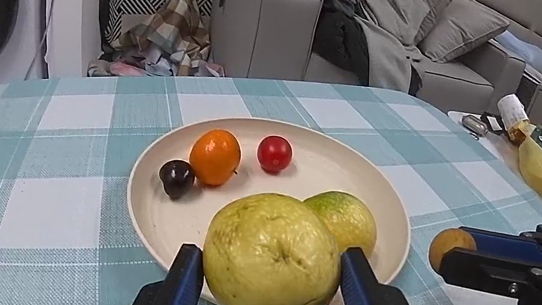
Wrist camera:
[request] depth from camera for the big yellow-green fruit
Round it. Say it as you would aloud.
[reply] ten centimetres
[request] Can you tell me which is farther away, the teal checked cloth or the grey sofa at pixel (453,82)?
[reply] the grey sofa
[request] What's the actual width across the red tomato? Round it. Say it as you would aloud.
[reply] three centimetres
[request] How far does the dark plum lie from the point of view of this shot? Round it. Say it as you would aloud.
[reply] twenty-three centimetres
[request] The red tomato vs the cream plate, which is nearer the lens?
[reply] the cream plate
